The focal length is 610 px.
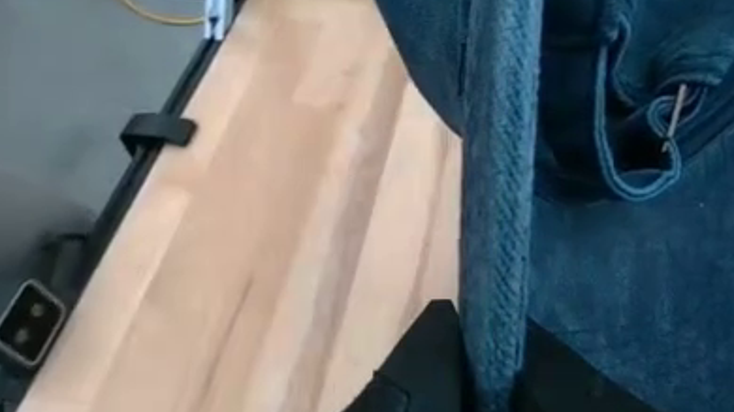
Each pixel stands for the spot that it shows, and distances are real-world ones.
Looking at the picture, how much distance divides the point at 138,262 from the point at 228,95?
175 millimetres

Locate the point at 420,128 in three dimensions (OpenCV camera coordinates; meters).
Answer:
(0.045, -0.064, 0.506)

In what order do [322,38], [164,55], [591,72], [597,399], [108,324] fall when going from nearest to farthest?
1. [597,399]
2. [591,72]
3. [108,324]
4. [322,38]
5. [164,55]

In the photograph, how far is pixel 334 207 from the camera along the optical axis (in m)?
0.46

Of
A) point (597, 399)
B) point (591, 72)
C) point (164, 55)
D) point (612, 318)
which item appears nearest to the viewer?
point (597, 399)

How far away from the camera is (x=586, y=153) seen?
13.4 cm

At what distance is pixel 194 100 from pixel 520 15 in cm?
50.0

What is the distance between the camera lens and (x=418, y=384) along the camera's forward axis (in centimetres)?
7.1

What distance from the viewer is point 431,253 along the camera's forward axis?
1.418 feet

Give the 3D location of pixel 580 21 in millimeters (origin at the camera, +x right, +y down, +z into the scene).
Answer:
(44, -38, 122)

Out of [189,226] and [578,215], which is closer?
[578,215]

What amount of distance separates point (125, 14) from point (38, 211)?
146.2 cm

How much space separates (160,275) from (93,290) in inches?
1.85

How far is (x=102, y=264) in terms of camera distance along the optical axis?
1.471ft

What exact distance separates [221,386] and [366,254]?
0.428 feet

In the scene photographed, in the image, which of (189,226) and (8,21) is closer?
(189,226)

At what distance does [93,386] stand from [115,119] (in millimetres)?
1502

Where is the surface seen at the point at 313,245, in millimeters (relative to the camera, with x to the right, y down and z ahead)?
(-38, 29, 444)

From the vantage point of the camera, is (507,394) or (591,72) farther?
(591,72)

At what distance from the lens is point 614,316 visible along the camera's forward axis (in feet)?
0.49

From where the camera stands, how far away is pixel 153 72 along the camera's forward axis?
1.86 metres

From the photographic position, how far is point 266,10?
617mm

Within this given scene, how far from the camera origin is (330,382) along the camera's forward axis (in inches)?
15.00
